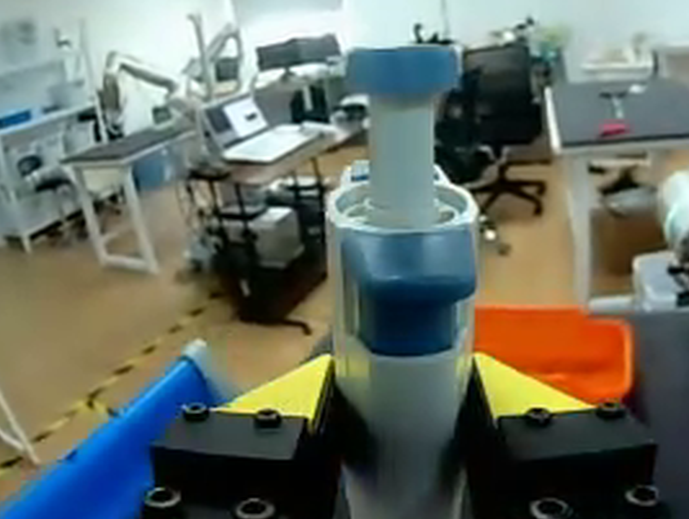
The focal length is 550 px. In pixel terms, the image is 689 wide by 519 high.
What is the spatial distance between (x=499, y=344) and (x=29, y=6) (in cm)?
497.9

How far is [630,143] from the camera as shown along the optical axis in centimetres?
161.4

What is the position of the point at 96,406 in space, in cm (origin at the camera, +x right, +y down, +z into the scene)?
(-102.3, 64.3, 206.5)

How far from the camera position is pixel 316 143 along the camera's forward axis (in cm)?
239.3

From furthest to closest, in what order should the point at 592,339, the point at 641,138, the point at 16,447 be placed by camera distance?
the point at 16,447 > the point at 641,138 > the point at 592,339

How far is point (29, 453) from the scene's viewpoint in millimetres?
1713

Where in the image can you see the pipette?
(398, 287)

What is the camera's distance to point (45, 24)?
4.114 m

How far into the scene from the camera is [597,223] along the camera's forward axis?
230.3 cm

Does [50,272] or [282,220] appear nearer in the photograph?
[282,220]

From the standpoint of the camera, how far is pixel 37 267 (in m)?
3.573

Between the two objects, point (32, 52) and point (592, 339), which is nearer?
point (592, 339)

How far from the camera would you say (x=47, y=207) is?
13.577 feet

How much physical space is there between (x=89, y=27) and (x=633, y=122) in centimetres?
480.6

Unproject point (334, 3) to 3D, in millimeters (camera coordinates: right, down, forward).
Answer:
(-144, -2645, 5287)

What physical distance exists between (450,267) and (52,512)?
0.324 metres

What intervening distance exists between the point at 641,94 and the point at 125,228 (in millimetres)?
3600

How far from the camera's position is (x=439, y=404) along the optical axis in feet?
0.340
